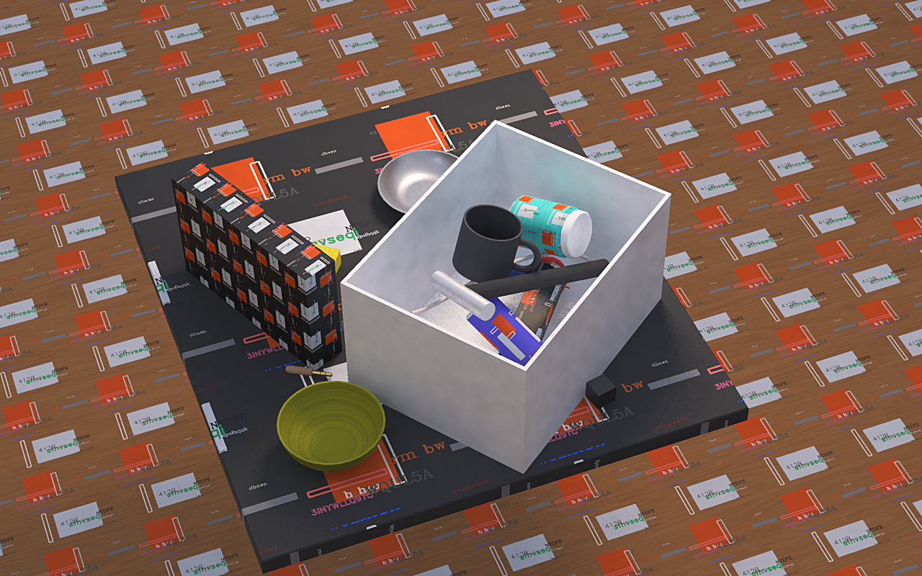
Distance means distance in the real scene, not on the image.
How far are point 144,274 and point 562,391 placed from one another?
1.712 metres

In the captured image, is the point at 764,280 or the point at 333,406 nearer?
the point at 333,406

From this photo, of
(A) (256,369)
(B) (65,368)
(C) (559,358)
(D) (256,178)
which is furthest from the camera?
(B) (65,368)

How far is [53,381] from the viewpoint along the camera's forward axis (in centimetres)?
391.5

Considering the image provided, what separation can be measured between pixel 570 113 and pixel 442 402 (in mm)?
1950

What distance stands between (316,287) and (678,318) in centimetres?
56.4

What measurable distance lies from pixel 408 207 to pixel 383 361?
16.55 inches

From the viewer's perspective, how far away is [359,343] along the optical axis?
2.663m

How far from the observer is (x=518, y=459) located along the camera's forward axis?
8.601 ft

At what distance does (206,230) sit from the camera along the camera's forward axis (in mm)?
2783

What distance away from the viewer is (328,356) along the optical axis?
277.7cm

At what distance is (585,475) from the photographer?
373.1 cm

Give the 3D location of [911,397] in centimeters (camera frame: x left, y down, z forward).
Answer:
(-92.5, 22.4, 386.3)

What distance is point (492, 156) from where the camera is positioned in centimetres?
285.4

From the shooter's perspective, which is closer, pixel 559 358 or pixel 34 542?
pixel 559 358

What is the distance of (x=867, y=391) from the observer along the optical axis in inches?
152.54

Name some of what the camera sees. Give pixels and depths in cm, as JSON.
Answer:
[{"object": "bowl", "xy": [331, 425], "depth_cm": 269.5}, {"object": "hammer", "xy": [511, 285], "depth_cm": 263.6}]

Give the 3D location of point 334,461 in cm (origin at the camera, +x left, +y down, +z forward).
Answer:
(17.8, 24.5, 265.1)
